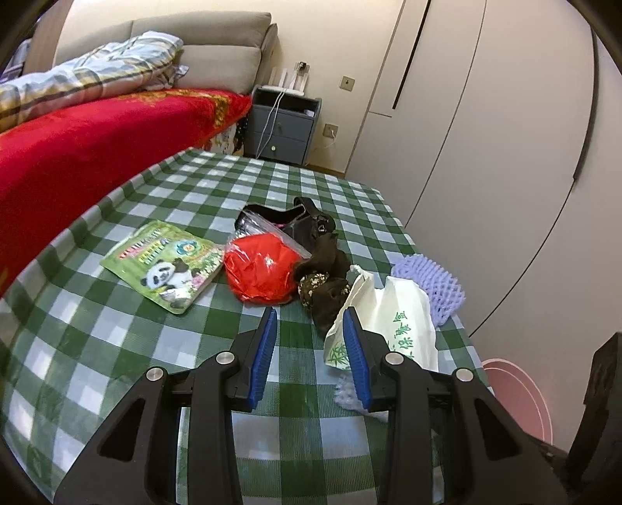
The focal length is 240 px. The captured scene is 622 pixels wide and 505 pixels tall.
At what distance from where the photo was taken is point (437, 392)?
0.06 meters

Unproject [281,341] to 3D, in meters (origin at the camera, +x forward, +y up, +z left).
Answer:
(0.177, -0.069, 0.024)

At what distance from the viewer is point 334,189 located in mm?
492

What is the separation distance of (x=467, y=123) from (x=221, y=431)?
75.0 cm

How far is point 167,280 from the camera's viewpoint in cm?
17.8

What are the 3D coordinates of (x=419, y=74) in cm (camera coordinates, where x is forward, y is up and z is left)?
(71.3, 74.6, -44.6)

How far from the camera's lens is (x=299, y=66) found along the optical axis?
3.590 feet

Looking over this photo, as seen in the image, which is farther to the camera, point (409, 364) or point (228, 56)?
point (228, 56)

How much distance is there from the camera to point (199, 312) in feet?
0.57

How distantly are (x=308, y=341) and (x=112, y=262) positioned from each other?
204mm

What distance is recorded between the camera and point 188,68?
0.79m

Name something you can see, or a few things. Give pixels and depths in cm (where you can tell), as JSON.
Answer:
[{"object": "grey nightstand", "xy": [284, 128], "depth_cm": 104.9}, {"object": "red plastic bag", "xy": [264, 268], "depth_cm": 19.8}, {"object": "purple foam net", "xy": [432, 284]}, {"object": "pink bin", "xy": [517, 396]}, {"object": "green checked table", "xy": [117, 350], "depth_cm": 11.9}, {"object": "panda-print packet", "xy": [167, 264], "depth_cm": 19.1}]

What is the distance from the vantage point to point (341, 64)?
1.13 m

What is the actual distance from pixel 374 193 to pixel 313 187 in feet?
0.54

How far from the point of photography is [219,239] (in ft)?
0.84

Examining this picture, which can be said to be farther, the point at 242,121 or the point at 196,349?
the point at 242,121

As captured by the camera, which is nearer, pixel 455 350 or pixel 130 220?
pixel 455 350

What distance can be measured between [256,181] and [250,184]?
2.1 centimetres
